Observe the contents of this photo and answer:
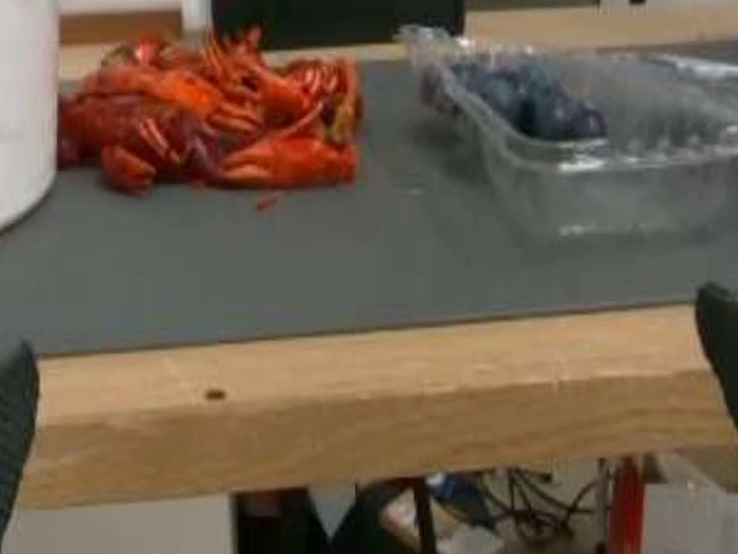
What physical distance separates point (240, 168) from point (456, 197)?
3.93 inches

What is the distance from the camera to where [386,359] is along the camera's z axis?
24.3 cm

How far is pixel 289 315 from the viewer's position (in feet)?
0.869

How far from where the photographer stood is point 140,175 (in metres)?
0.360

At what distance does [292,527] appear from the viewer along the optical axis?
3.982ft

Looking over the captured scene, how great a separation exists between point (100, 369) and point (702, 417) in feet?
0.600

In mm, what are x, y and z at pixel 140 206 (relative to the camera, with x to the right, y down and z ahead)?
(-104, -24, 352)

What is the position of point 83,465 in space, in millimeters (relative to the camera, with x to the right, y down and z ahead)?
(-82, 41, 222)

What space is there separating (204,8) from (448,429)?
65.0cm

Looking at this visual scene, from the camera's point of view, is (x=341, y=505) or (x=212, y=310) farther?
(x=341, y=505)

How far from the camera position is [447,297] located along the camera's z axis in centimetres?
27.7

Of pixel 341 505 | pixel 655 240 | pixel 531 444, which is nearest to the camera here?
pixel 531 444

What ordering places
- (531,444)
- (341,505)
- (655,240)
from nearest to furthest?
(531,444)
(655,240)
(341,505)

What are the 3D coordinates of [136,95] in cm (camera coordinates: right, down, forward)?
(-12.3, -7.2, 40.6)

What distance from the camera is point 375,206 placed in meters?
0.350

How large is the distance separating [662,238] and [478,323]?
0.098 meters

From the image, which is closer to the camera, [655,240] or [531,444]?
[531,444]

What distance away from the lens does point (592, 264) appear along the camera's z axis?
11.73 inches

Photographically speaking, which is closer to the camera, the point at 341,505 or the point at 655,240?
the point at 655,240

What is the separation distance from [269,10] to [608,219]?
43.9 centimetres

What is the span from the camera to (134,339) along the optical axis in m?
0.252

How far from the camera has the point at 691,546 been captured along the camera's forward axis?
1.084 metres

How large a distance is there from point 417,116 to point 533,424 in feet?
0.867
